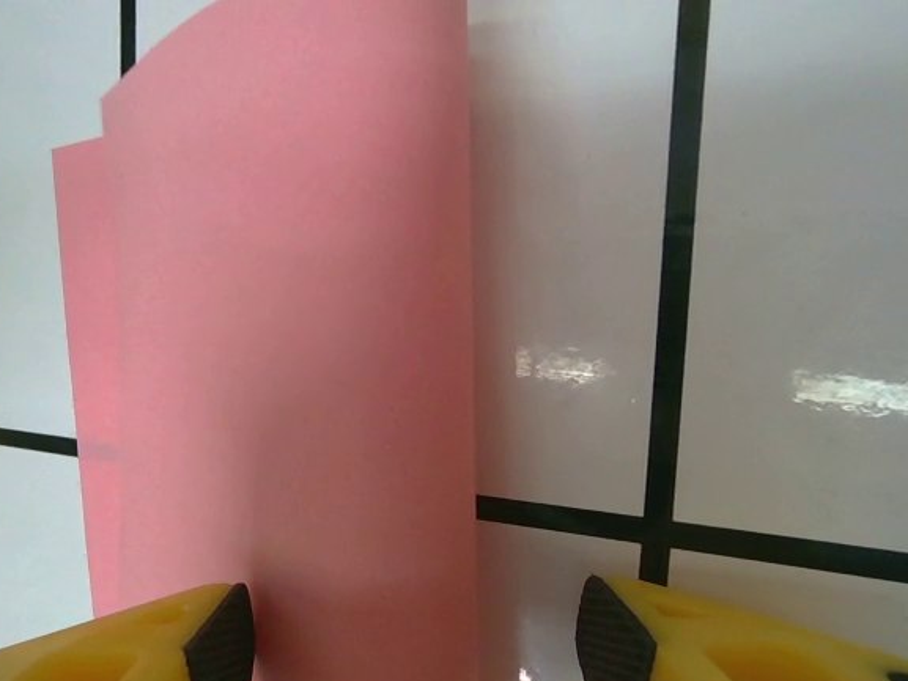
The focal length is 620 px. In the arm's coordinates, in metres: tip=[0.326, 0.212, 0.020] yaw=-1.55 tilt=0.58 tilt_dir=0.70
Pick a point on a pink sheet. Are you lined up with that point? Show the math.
Pink sheet: at (287, 140)
Spot straight below the gripper: (417, 613)
Error right in the picture ≈ -0.013 m
Error up in the picture ≈ 0.068 m
Picture right, in the arm's axes = (cos(yaw), sin(yaw)) = (cos(-1.55), sin(-1.55)) = (0.021, -1.000)
Picture up, in the arm's axes = (-sin(yaw), cos(yaw)) = (1.000, 0.021)
Move = error right × picture right + error up × picture up = -0.013 × (0.021, -1.000) + 0.068 × (1.000, 0.021) = (0.068, 0.014) m
New position = tip + move = (0.326, 0.212) + (0.068, 0.014) = (0.394, 0.226) m
Length of the move = √(0.068² + 0.014²) = 0.069 m
Lined up (within 0.02 m)? 0.069 ≥ 0.02, so no
